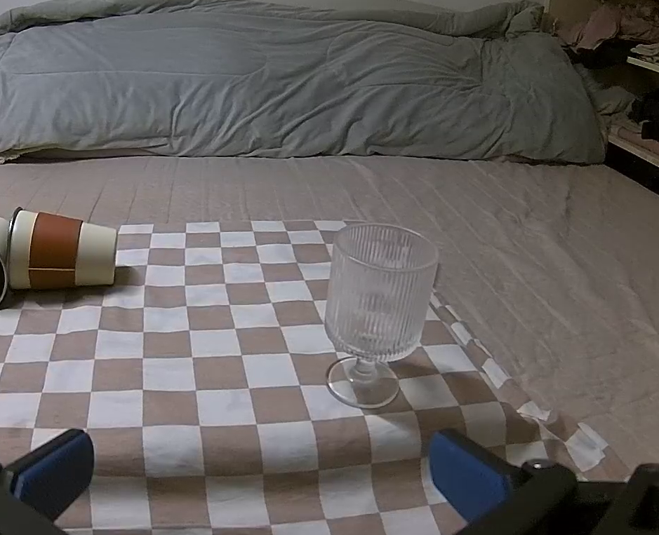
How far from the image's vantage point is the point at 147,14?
1.23m

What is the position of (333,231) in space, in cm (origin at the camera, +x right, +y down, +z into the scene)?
(0.5, -4.4, 64.5)

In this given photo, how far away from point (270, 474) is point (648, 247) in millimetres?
953

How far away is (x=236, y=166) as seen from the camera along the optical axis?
3.645ft

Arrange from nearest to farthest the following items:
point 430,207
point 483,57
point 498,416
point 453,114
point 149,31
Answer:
point 498,416
point 430,207
point 149,31
point 453,114
point 483,57

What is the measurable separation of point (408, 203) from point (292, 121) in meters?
0.38

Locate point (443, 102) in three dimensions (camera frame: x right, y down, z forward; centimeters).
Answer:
(30.4, -43.3, 130.6)

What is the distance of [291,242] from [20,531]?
558 mm

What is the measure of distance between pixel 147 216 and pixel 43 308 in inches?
16.53

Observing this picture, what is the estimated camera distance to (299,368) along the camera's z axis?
41.7cm

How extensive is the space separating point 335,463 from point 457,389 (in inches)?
4.92

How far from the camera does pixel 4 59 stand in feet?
3.29

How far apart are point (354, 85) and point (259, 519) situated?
1145mm

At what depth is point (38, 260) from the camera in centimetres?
42.9

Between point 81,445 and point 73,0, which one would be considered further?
point 73,0

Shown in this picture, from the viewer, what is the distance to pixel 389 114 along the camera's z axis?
1263mm

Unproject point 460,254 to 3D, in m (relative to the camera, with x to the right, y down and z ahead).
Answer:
(0.212, -0.023, 0.829)

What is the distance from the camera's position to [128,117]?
106.8cm

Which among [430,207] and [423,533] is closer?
[423,533]

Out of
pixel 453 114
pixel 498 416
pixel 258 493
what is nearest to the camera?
pixel 258 493

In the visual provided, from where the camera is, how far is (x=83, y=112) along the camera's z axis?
102.8 cm

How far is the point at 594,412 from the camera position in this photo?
19.98 inches

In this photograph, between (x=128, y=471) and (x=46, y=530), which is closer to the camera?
(x=46, y=530)
